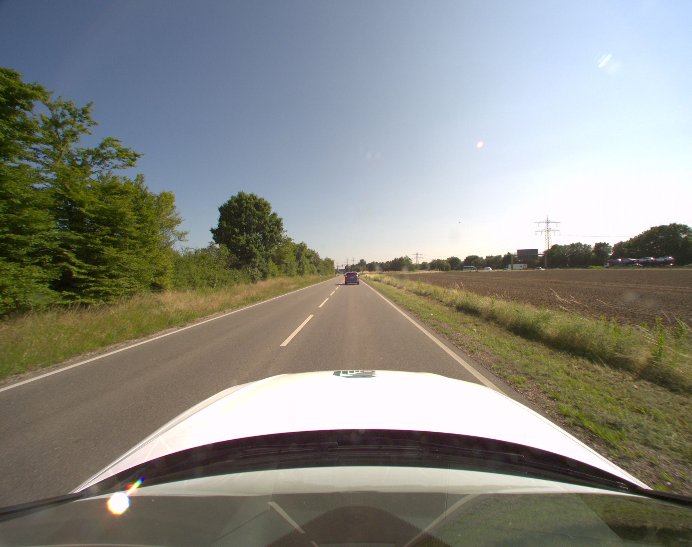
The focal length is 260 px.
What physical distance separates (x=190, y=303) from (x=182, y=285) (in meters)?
2.32

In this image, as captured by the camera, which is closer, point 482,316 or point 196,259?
point 482,316

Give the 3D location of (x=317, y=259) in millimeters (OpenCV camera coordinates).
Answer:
(-9114, -3363, 70744)

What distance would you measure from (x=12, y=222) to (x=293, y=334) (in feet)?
24.6

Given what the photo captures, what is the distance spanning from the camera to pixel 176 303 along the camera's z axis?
11010 millimetres

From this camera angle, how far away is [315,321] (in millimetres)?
8070

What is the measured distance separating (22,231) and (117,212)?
2404 millimetres

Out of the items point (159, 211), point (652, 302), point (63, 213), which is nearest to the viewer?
point (63, 213)

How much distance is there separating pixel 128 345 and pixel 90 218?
18.3 feet

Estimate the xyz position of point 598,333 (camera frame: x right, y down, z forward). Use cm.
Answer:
(482, 119, 503)

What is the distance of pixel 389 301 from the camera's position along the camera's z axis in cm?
1333

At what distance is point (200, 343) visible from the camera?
5.70 metres

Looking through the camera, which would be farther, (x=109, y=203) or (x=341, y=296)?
(x=341, y=296)

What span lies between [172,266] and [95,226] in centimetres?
411

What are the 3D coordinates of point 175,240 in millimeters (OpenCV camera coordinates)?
(-9177, -1618, 13511)

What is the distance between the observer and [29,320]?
6965 millimetres

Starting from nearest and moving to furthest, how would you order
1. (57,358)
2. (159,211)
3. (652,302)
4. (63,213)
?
(57,358) < (63,213) < (159,211) < (652,302)

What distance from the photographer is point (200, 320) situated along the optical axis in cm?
901

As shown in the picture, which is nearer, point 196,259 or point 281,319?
point 281,319

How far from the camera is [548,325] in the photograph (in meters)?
6.13

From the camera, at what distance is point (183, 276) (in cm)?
1417

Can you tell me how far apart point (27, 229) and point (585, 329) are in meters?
13.1

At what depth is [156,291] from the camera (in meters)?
12.0
